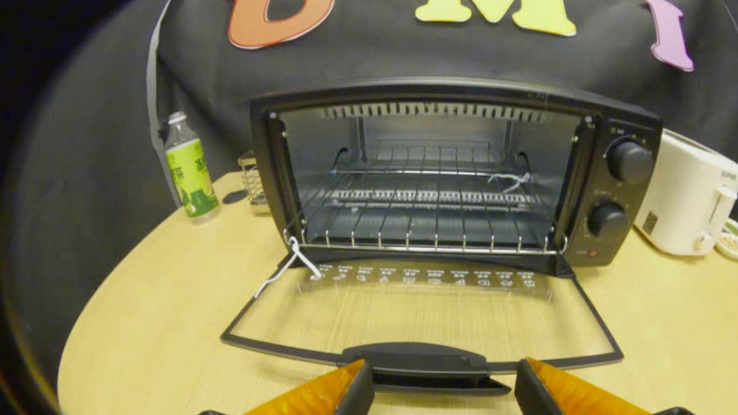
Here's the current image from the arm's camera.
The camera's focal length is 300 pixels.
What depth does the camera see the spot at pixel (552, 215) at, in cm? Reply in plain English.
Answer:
The distance between the lens and the spot at pixel (552, 215) is 23.0 centimetres.
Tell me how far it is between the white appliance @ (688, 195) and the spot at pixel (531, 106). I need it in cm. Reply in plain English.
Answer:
The distance from the white appliance @ (688, 195) to the spot at pixel (531, 106) is 25.2 centimetres.
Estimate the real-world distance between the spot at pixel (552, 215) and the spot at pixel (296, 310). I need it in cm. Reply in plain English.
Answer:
The straight-line distance between the spot at pixel (552, 215) and the spot at pixel (296, 310) is 25.1 centimetres.
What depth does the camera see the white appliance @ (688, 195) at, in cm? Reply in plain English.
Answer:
The white appliance @ (688, 195) sits 19.4 centimetres from the camera.
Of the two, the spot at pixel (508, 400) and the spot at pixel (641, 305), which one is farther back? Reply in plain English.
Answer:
Of the spot at pixel (508, 400) and the spot at pixel (641, 305), the one sitting further away is the spot at pixel (641, 305).
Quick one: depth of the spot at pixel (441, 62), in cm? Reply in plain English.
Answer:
The camera's distance to the spot at pixel (441, 62) comes out to 51.8 centimetres.
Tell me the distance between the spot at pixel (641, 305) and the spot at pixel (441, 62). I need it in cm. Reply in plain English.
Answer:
Straight-line distance, the spot at pixel (641, 305) to the spot at pixel (441, 62): 56.3 centimetres.
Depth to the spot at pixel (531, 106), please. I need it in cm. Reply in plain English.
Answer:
The photo places the spot at pixel (531, 106) at a depth of 17.4 centimetres.
